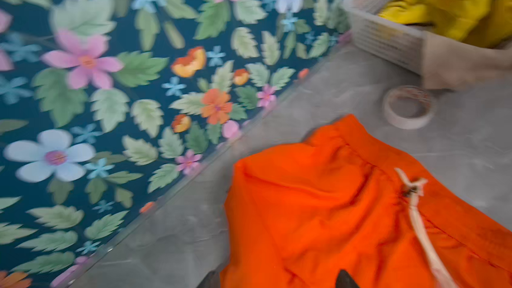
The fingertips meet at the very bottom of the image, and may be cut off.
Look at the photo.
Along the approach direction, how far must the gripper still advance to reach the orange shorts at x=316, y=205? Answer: Roughly 23.3 cm.
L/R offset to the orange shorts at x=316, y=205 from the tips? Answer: 7.0 cm right.
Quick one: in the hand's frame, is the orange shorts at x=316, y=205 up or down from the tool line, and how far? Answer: 13.5 cm down.
